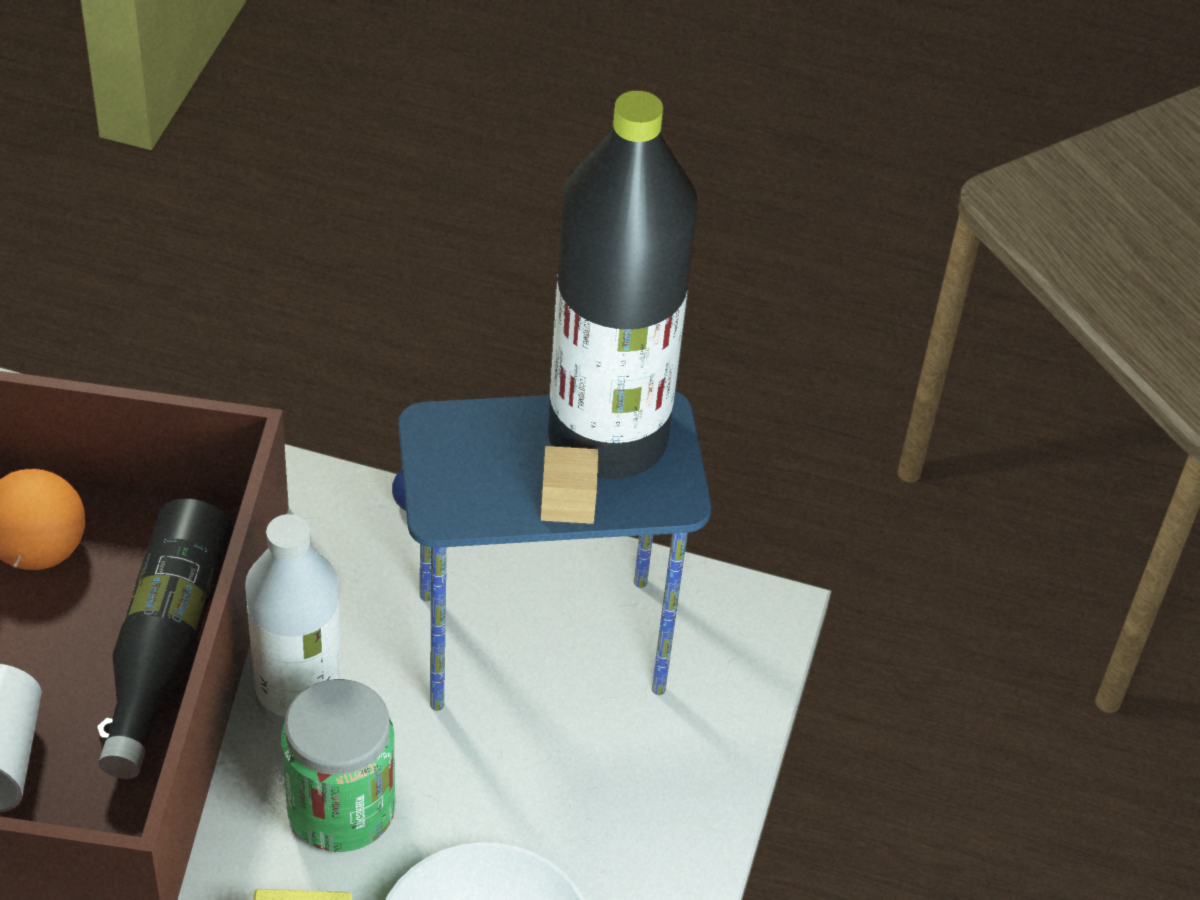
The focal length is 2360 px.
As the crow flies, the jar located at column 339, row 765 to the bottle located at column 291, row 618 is 12 cm.
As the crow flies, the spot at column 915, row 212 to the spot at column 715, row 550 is 65 cm.
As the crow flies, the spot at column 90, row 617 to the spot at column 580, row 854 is 43 cm.
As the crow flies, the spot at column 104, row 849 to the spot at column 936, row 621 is 134 cm.
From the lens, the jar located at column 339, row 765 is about 164 cm away.
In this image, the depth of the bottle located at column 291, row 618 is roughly 168 cm.
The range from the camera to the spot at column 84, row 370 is 288 cm.
